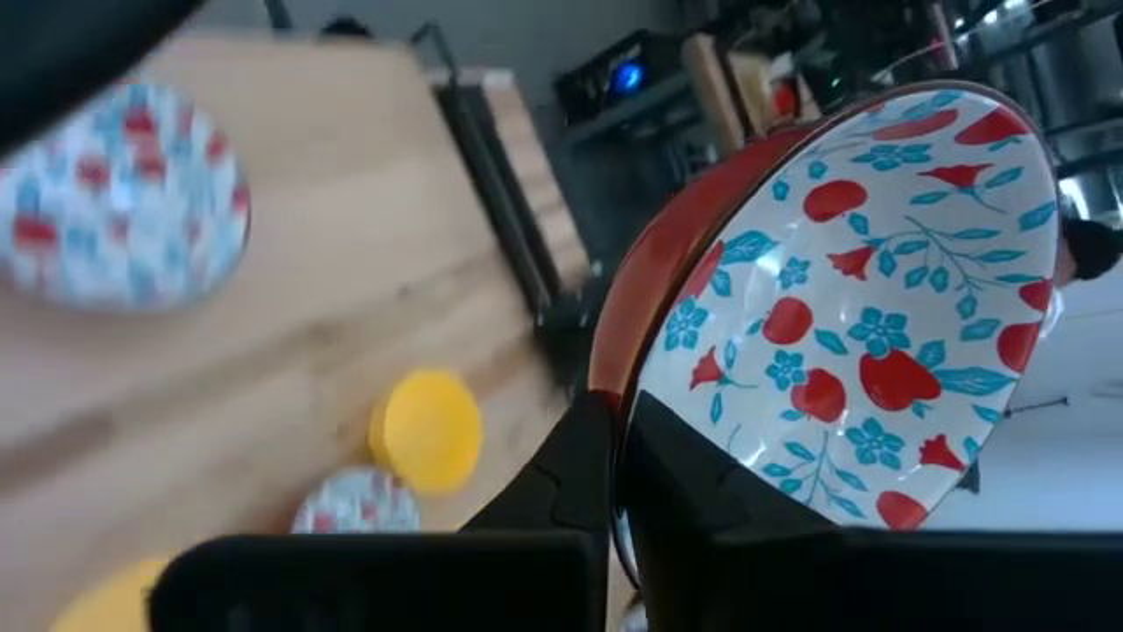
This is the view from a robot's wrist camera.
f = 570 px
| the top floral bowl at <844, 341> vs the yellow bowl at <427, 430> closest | The top floral bowl |
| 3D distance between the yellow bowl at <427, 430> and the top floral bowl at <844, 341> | 18.3 inches |
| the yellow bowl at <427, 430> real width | 4.3 inches |
